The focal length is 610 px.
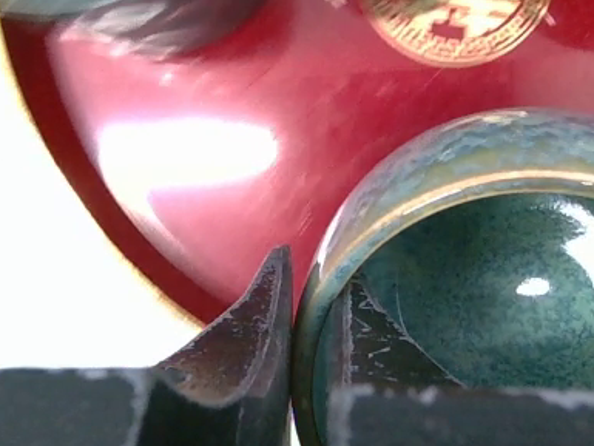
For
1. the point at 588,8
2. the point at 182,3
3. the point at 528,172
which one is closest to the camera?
the point at 528,172

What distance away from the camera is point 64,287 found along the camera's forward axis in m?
0.219

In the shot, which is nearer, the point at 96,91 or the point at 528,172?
the point at 528,172

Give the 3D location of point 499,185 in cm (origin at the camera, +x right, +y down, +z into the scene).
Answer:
(3.3, -0.6, 9.7)

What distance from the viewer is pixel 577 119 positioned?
112 mm

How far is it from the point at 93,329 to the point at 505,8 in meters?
0.182

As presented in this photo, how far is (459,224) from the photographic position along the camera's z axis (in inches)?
5.76

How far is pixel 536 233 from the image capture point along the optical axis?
14.5cm

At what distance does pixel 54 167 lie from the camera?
8.43 inches

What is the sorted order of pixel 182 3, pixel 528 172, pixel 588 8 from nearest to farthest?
pixel 528 172 → pixel 182 3 → pixel 588 8

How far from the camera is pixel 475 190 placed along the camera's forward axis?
0.320ft

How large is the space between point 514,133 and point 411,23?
0.349 feet

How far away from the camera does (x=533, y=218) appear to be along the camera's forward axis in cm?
14.4

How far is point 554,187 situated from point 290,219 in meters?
0.121

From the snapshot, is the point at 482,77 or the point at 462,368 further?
the point at 482,77

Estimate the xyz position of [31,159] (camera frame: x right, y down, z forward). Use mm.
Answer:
(-91, -22, 214)

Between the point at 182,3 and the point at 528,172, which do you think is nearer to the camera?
the point at 528,172

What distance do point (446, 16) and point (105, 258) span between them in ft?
0.475

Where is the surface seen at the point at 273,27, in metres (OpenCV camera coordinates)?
(-0.008, -0.066, 0.202)

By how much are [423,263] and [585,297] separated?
0.041 meters

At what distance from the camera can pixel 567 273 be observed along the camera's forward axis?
0.475ft

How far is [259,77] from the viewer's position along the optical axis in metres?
0.204
